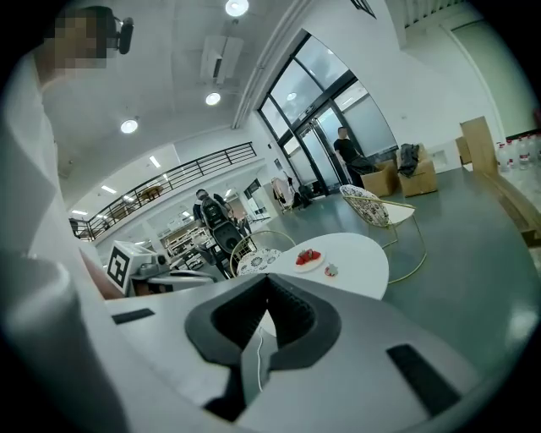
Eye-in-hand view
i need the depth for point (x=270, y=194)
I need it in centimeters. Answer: around 537.0 cm
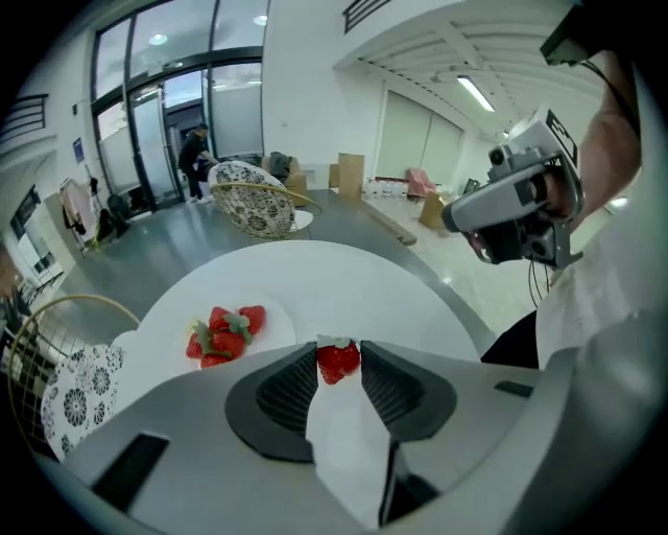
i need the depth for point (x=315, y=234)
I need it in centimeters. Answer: around 165.5 cm
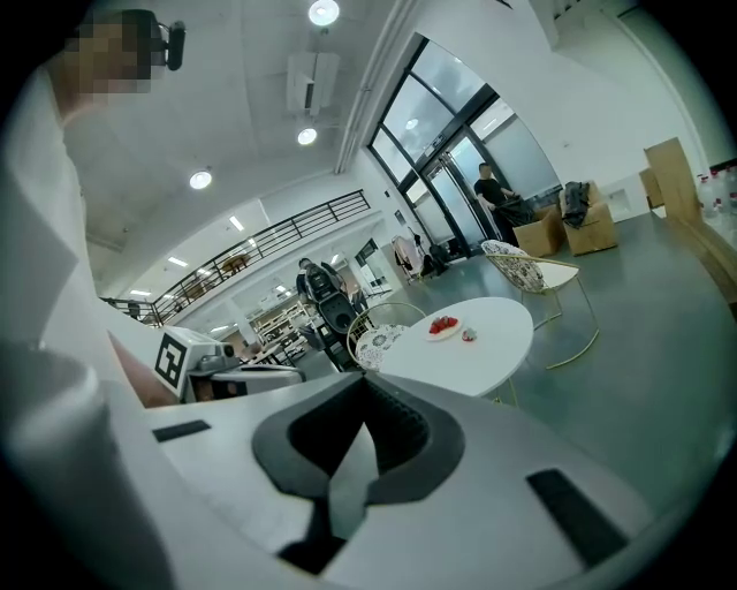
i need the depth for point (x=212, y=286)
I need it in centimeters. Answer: around 403.9 cm
